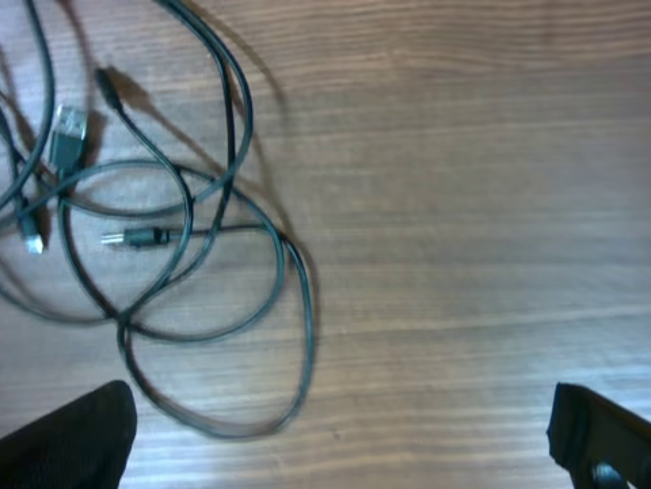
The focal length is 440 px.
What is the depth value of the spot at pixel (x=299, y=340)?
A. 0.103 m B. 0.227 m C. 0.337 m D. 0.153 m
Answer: B
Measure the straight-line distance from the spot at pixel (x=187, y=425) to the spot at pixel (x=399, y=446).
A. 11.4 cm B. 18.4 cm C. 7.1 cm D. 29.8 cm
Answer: A
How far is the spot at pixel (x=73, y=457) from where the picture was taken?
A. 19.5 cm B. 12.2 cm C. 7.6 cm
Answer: C
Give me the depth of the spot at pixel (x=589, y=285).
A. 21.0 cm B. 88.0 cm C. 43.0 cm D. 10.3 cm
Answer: A
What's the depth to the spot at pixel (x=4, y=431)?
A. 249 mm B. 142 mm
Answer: A
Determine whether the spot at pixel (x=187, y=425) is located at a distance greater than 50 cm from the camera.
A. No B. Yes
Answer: A
